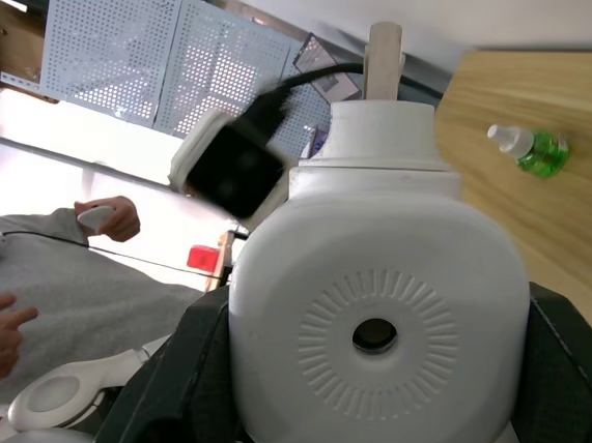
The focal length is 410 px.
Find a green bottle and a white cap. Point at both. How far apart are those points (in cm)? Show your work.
Green bottle: pixel (540, 152), depth: about 39.3 cm
White cap: pixel (514, 140), depth: about 39.0 cm
Difference across the image: about 3.0 cm
Depth difference = 39.3 - 39.0 = 0.3 cm
Total distance = sqrt(difference across the image^2 + depth difference^2) = sqrt(3.0^2 + 0.3^2) = 3.0 cm
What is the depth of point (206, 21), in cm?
129.5
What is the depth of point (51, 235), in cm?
85.3
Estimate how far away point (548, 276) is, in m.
0.38
